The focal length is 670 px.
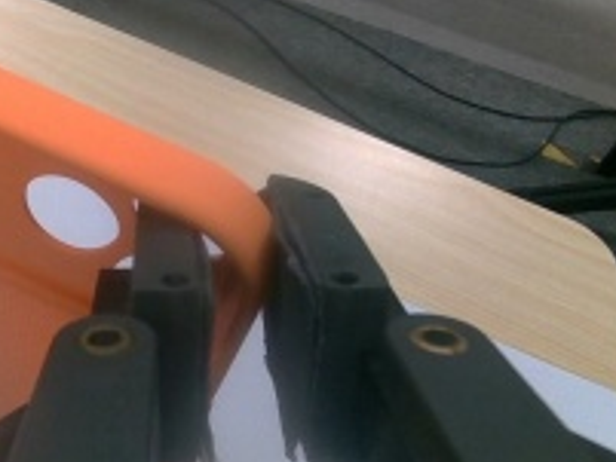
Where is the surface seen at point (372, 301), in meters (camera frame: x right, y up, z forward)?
(0.007, -0.008, 0.079)

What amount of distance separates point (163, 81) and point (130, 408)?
29.5cm

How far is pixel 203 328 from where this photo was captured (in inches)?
3.05

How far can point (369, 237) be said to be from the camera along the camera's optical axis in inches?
12.65

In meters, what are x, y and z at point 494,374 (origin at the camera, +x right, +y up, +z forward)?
(0.017, -0.014, 0.070)

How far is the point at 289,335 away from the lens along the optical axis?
8.7 centimetres

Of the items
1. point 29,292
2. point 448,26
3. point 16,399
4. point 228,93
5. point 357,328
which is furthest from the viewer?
point 448,26

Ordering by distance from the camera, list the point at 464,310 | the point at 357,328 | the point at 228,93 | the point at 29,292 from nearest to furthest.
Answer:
the point at 357,328 → the point at 29,292 → the point at 464,310 → the point at 228,93

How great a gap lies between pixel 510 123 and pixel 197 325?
4.978 ft

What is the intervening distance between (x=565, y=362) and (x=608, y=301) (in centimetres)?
4.7

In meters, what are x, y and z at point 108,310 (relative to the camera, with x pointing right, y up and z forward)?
(-0.025, -0.010, 0.081)

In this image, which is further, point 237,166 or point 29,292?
point 237,166

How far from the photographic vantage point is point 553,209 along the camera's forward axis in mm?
1276

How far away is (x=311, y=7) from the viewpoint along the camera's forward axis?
151.5 cm

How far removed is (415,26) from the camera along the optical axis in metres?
1.539

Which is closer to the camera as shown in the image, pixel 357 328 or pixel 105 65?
pixel 357 328

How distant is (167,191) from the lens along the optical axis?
0.083m

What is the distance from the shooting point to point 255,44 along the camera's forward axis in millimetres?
1399

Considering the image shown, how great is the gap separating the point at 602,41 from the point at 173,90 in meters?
1.418

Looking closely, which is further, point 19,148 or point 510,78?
point 510,78

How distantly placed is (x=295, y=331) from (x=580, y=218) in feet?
4.730

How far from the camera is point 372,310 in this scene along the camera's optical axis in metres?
0.079

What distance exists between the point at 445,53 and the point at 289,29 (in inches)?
14.43
